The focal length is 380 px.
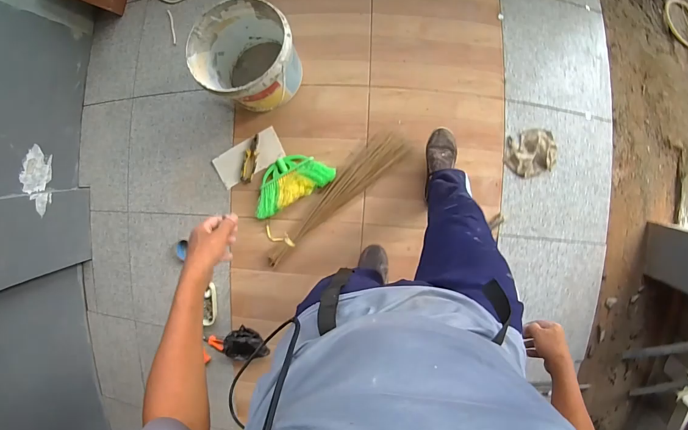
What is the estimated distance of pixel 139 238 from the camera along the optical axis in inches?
54.98

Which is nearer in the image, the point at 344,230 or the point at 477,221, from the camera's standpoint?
the point at 477,221

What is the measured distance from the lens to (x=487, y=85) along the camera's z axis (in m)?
1.227

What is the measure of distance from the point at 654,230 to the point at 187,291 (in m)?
1.700

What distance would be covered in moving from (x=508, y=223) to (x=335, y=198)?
62.6 centimetres

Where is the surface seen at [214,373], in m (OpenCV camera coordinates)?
(-0.549, 0.664, 1.421)

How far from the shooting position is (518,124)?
1214 mm

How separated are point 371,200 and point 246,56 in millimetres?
702

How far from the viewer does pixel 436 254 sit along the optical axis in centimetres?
68.4

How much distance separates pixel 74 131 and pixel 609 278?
7.764ft

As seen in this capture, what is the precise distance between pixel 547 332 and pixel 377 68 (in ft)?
3.367

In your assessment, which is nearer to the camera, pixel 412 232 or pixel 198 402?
pixel 198 402

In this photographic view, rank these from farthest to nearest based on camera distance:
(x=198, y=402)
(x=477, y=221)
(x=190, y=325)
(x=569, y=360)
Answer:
(x=477, y=221), (x=569, y=360), (x=190, y=325), (x=198, y=402)

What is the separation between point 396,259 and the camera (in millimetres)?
1282

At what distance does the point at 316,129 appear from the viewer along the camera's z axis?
129.3 centimetres

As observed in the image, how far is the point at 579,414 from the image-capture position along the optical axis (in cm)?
43.0

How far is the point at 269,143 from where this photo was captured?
1319 millimetres

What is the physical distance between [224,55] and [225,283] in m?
0.850

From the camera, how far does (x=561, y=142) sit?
1.202 metres

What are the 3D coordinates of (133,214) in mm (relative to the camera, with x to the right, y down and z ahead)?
(-886, -15, 1408)

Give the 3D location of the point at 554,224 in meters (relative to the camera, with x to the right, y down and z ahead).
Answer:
(0.779, 0.019, 1.229)

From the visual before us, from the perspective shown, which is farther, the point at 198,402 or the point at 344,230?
the point at 344,230

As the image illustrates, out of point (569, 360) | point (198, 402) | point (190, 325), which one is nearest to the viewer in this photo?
point (198, 402)
